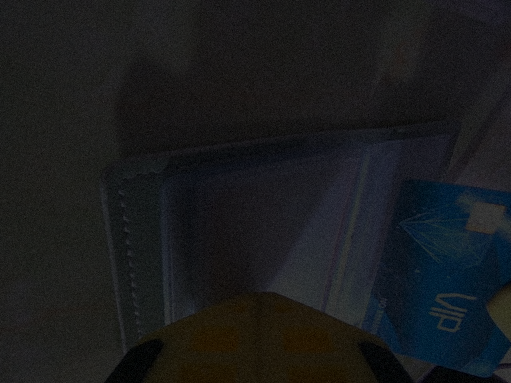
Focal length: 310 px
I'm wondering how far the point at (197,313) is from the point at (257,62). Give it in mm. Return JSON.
{"result_mm": 64}
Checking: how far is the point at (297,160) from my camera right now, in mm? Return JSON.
{"result_mm": 86}
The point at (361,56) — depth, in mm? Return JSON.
{"result_mm": 99}
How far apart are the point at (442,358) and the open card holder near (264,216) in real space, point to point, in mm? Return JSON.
{"result_mm": 107}
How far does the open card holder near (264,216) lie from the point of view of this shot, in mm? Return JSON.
{"result_mm": 84}
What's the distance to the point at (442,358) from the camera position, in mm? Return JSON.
{"result_mm": 128}
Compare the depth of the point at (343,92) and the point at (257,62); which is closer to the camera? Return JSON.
{"result": "point at (257,62)"}
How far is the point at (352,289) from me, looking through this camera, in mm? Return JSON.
{"result_mm": 140}
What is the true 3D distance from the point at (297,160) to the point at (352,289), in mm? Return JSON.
{"result_mm": 82}
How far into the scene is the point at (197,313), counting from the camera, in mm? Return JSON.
{"result_mm": 77}
